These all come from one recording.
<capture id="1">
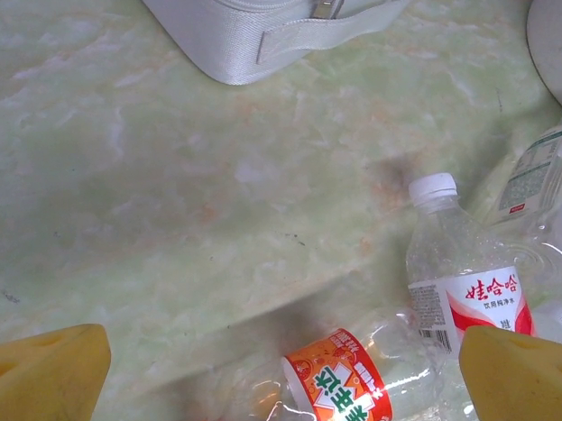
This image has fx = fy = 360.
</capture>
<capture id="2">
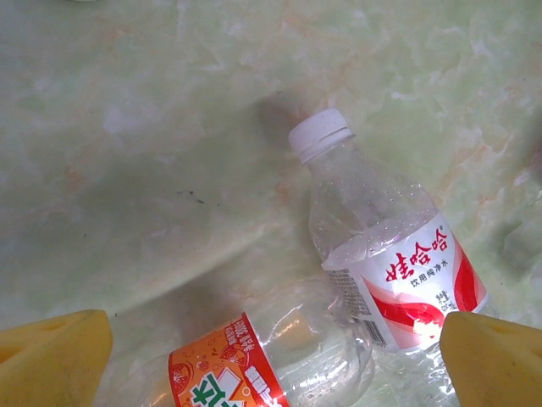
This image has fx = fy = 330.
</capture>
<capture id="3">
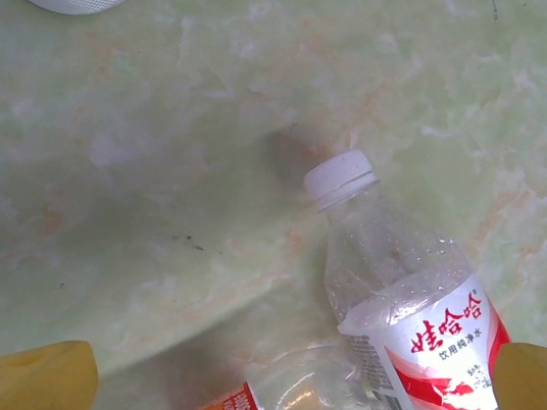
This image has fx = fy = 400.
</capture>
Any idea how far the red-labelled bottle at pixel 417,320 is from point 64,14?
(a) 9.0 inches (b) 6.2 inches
(a)
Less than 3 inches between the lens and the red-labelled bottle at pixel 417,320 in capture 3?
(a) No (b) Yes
(a)
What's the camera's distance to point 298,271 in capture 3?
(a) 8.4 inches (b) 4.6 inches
(a)
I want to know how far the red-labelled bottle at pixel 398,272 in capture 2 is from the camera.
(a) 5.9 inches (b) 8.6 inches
(a)
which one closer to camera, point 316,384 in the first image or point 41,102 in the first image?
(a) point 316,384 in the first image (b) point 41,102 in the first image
(a)
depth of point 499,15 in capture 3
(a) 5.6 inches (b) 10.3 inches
(b)
